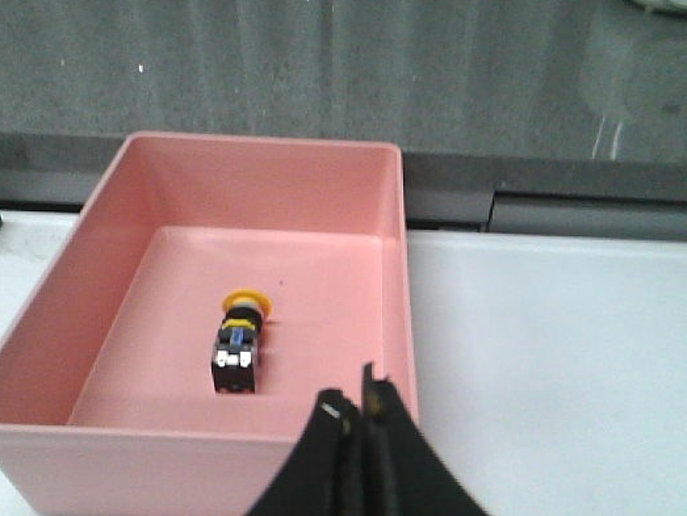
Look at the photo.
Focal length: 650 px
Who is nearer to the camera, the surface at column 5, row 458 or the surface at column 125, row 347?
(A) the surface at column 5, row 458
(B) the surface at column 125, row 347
(A) the surface at column 5, row 458
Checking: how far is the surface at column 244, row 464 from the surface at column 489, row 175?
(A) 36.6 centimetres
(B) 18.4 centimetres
(A) 36.6 centimetres
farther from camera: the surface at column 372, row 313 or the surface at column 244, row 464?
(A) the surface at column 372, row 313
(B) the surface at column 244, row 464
(A) the surface at column 372, row 313
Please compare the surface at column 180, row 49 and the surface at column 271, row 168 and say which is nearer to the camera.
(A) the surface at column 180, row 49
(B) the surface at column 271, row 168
(B) the surface at column 271, row 168
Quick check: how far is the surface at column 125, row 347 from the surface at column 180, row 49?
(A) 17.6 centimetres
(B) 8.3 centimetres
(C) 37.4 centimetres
(C) 37.4 centimetres
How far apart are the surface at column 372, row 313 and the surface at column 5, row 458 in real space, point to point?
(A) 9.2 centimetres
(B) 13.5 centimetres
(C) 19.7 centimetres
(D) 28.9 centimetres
(D) 28.9 centimetres
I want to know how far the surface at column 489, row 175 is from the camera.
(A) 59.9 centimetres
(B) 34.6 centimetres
(A) 59.9 centimetres
